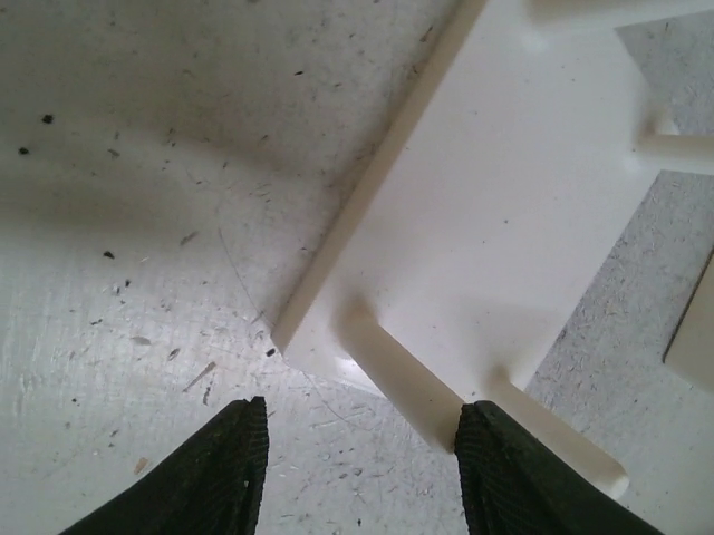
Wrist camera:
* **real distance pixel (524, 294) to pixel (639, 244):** 9.6cm
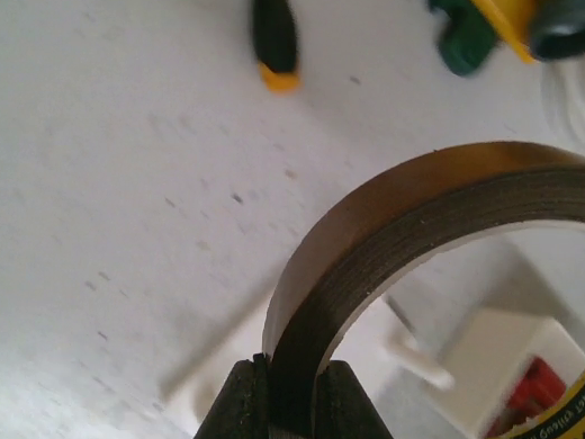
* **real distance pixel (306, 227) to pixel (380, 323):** 9.3cm
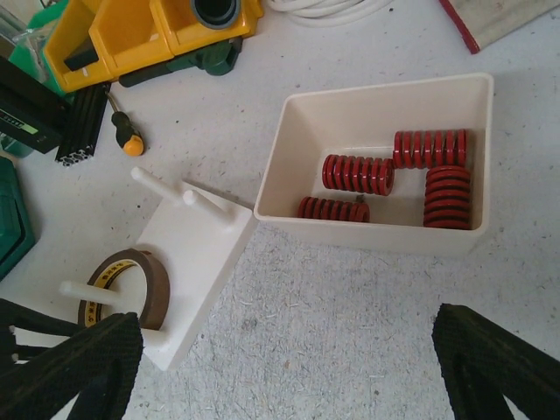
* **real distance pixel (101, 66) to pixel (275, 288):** 44.6cm
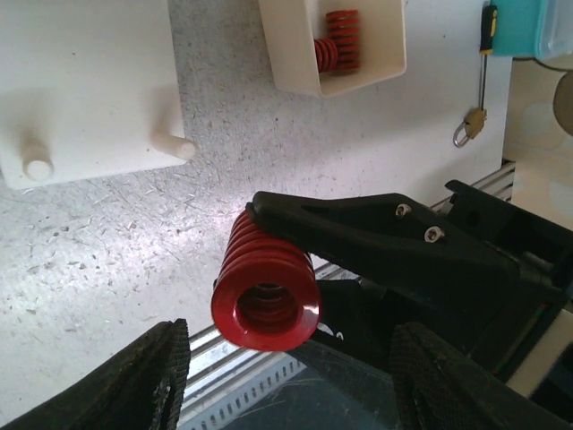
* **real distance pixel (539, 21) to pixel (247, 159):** 42.9cm
